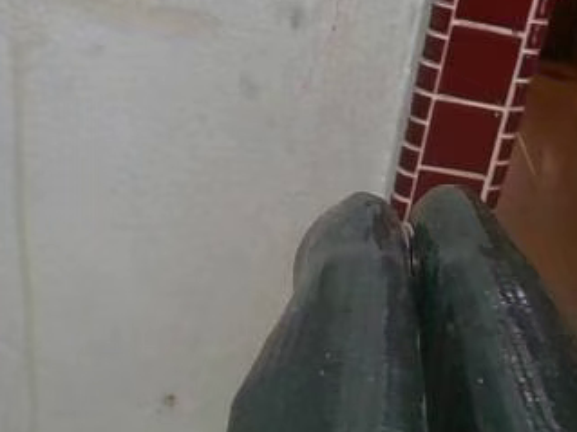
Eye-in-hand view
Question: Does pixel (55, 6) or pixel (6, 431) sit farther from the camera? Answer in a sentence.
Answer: Pixel (6, 431) is the farther one.

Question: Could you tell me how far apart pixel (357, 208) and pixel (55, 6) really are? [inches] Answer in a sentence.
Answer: It comes to 21.0 inches.

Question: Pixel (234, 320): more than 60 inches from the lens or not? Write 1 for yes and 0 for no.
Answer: 0

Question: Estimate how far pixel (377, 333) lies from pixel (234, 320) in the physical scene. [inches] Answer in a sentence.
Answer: That's roughly 23.7 inches.

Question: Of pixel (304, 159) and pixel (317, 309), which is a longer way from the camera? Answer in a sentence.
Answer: My answer is pixel (304, 159).

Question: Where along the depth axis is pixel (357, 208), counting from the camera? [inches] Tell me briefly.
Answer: About 3.6 inches.

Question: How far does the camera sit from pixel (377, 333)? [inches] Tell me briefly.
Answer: 2.6 inches from the camera.

